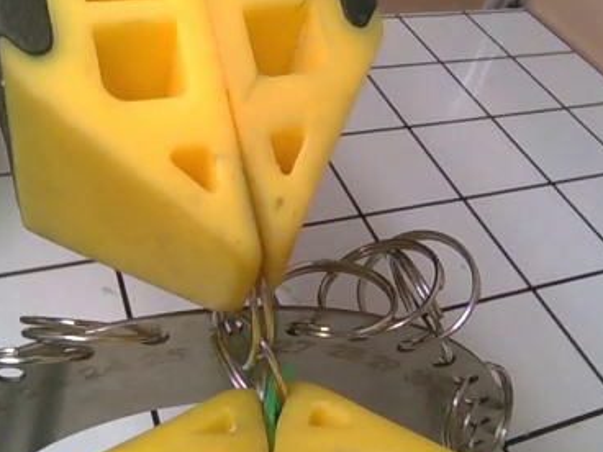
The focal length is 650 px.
### Depth to the point at x=503, y=79, please. Use centimeters.
72.9 centimetres.

### Which is nearer in depth, the point at x=287, y=284 or the point at x=184, y=92?
The point at x=184, y=92.

### I wonder if the point at x=17, y=318 is further away from the camera than the point at x=525, y=325.
No.

